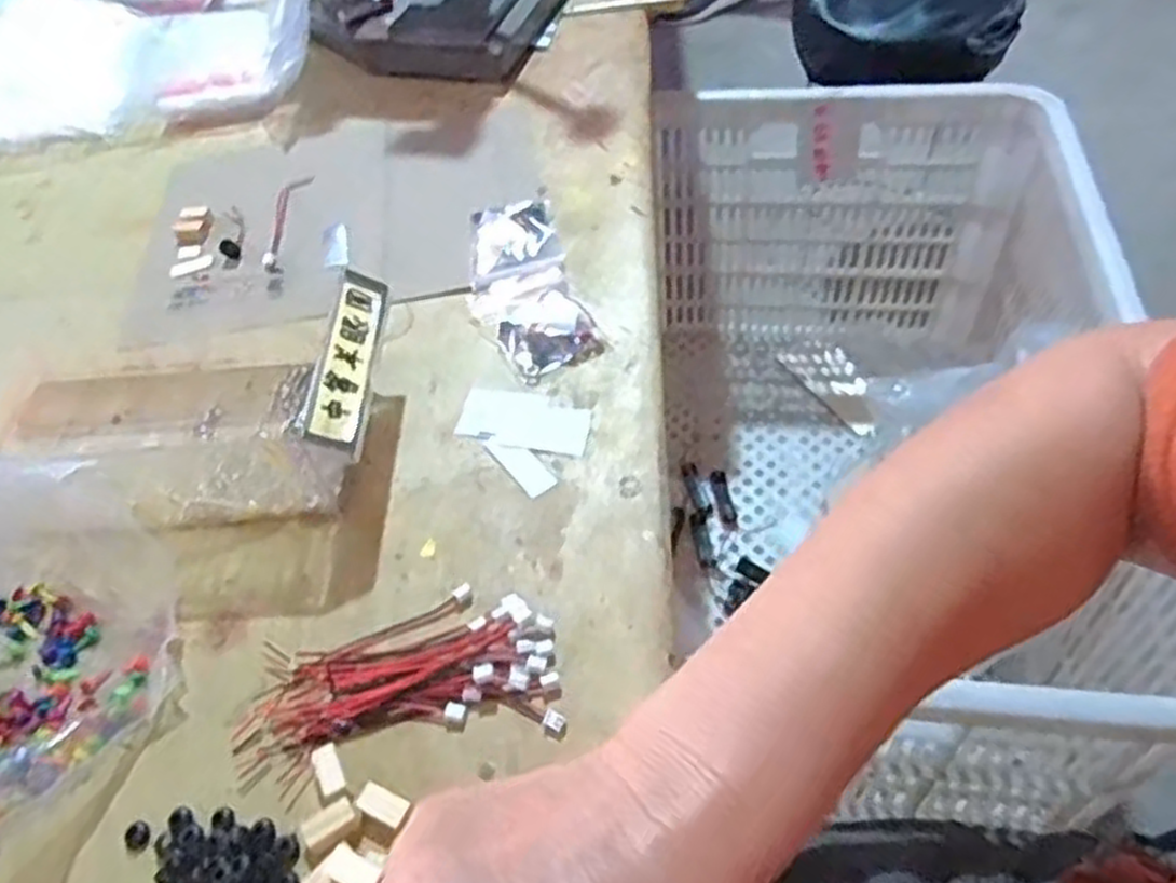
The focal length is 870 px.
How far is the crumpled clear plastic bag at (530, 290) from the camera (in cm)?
54.1
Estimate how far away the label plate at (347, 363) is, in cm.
44.0
